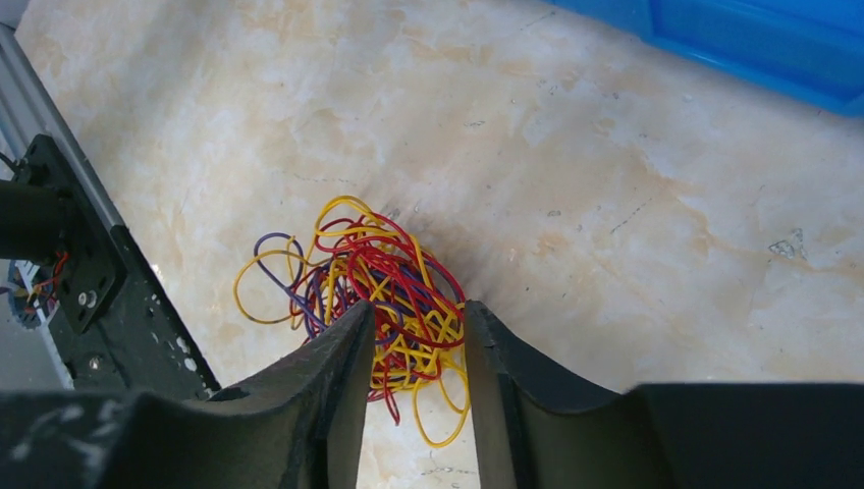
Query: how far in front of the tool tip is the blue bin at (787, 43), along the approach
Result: 5.0 cm
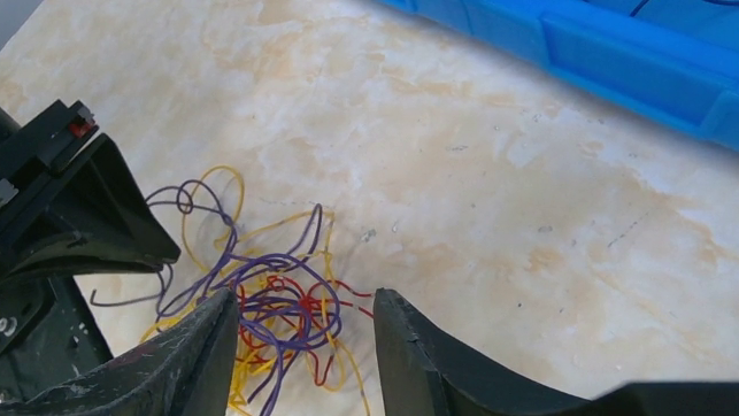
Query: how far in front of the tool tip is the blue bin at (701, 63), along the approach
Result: 6.9 cm
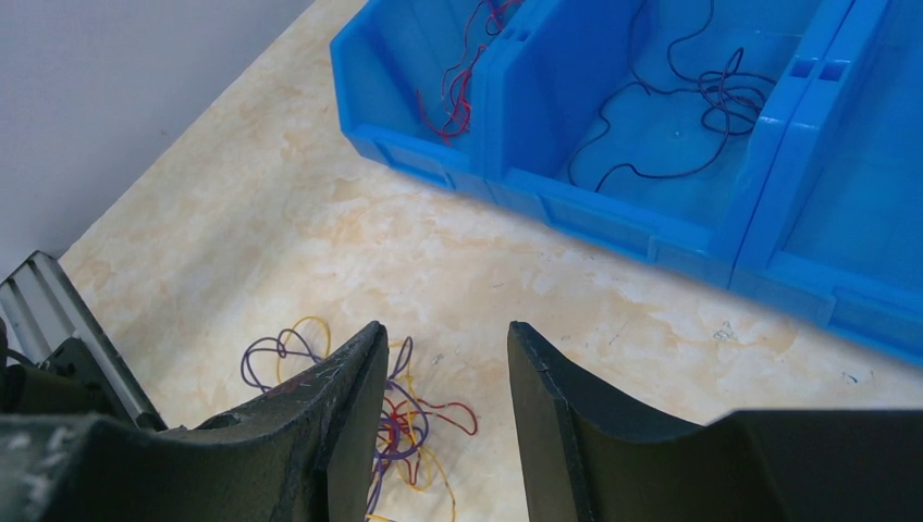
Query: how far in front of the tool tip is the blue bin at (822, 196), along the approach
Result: 12.8 cm
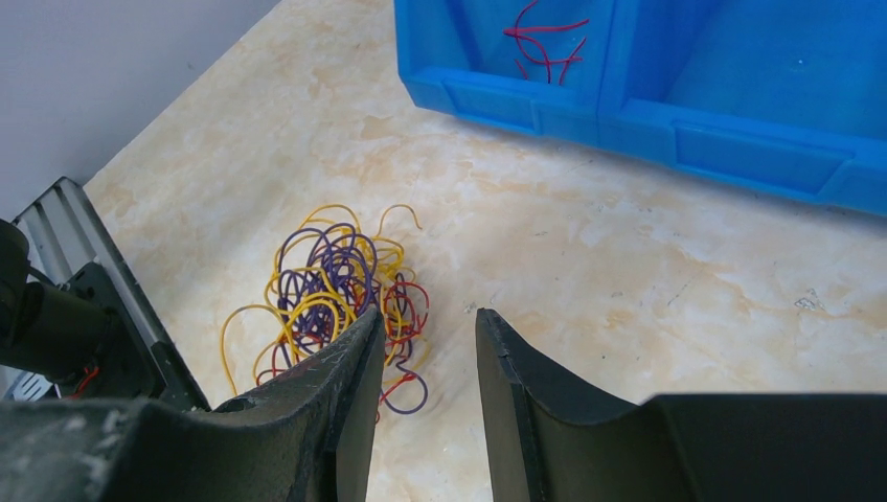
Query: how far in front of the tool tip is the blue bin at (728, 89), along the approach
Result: 18.4 cm
